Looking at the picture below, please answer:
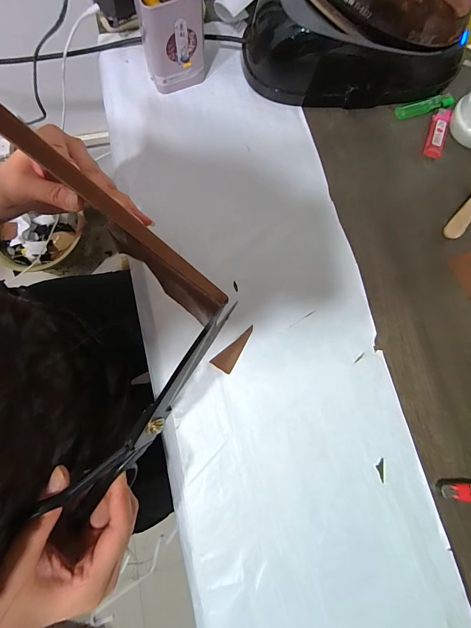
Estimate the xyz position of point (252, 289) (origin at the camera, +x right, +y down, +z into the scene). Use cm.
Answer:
(1.8, -3.5, 37.0)

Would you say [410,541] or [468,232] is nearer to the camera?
[410,541]

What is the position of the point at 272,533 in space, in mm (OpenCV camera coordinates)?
(34, 208, 341)

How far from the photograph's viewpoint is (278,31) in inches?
13.58

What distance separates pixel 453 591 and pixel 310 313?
0.948 ft

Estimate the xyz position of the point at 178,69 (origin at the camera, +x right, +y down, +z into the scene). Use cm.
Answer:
(-7.6, -32.2, 36.0)

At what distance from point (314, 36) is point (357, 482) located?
50.2cm

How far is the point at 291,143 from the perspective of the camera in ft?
1.276

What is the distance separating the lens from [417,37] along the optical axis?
1.115 feet

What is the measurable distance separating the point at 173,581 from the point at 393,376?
950mm

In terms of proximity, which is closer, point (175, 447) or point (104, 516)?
point (104, 516)

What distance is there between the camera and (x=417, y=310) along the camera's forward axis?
0.380m

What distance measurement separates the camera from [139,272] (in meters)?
0.365

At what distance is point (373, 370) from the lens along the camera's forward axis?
1.209 feet

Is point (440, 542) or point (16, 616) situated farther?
point (440, 542)

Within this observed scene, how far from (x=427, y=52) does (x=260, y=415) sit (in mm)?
484

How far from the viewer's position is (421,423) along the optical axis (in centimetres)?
36.7

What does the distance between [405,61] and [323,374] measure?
414 mm

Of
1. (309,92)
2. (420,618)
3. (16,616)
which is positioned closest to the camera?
(16,616)

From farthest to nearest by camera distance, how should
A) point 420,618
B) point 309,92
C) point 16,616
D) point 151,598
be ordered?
point 151,598
point 309,92
point 420,618
point 16,616

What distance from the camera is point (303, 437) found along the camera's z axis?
0.350 meters

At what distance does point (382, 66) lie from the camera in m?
0.378

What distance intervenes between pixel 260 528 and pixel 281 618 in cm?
7.3
